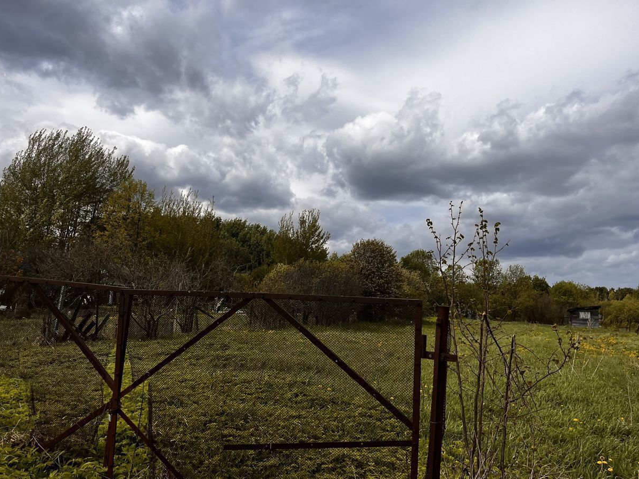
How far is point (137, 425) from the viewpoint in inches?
156

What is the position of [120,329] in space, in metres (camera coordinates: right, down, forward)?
(-1.41, 0.64, 3.14)

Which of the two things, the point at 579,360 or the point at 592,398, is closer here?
the point at 592,398

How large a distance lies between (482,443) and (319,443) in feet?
6.58

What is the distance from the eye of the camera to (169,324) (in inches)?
231

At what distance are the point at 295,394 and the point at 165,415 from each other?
1293mm

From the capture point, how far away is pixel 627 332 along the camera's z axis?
89.3 feet

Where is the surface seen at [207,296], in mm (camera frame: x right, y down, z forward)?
(-797, 406, 3169)

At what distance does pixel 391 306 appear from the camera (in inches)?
118

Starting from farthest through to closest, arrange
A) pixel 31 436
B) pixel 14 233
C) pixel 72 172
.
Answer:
1. pixel 72 172
2. pixel 14 233
3. pixel 31 436

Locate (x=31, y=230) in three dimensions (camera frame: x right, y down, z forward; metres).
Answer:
(-13.01, -0.39, 20.06)

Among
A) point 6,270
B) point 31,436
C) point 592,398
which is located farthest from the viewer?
point 6,270

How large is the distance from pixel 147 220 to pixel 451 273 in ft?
74.2

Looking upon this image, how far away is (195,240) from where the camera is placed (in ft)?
73.8

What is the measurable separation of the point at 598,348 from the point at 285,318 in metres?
11.7

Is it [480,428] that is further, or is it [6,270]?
[6,270]

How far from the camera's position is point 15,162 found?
23217 mm

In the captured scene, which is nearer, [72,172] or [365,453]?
[365,453]

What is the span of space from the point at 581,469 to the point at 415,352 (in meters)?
2.63

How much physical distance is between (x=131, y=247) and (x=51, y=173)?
663 centimetres

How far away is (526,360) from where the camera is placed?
8.22 metres

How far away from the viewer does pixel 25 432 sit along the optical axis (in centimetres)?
388

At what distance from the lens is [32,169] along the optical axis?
73.6ft
